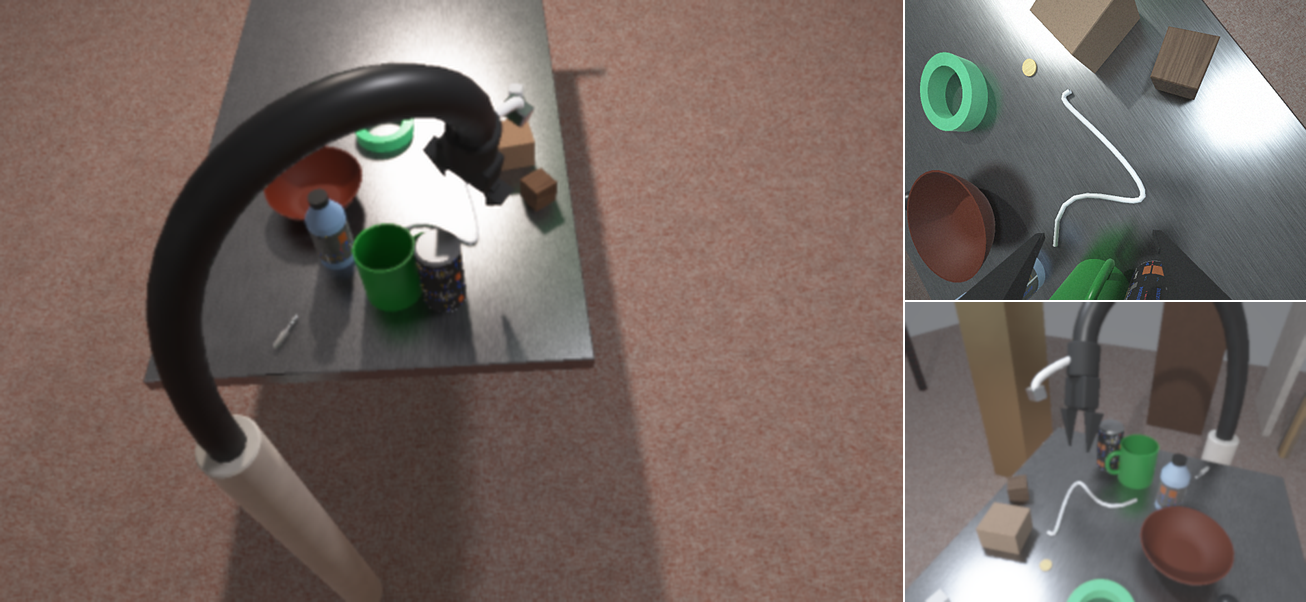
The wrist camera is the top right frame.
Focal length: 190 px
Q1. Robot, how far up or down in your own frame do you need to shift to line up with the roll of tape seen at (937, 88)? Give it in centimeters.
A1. 8.5 cm up.

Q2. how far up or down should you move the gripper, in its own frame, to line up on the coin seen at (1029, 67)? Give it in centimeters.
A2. 11.3 cm up.

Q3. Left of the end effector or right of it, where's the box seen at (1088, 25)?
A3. Left.

